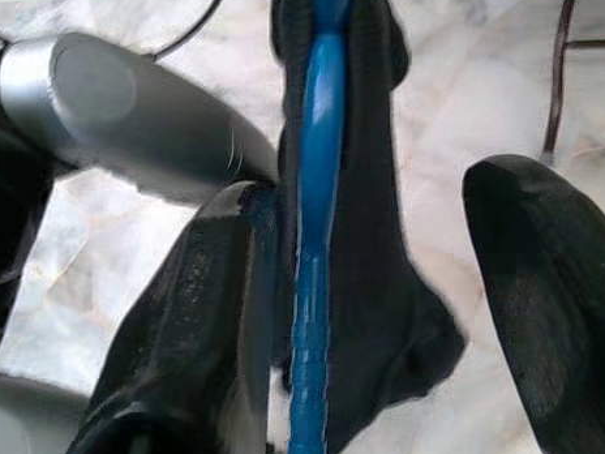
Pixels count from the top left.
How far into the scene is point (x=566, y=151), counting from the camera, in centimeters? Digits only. 100.9
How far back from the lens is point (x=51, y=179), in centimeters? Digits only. 36.7
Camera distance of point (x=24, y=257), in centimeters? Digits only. 32.9
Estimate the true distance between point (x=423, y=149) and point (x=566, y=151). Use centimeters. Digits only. 28.0
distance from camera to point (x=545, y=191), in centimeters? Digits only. 7.7
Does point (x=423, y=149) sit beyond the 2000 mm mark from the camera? No
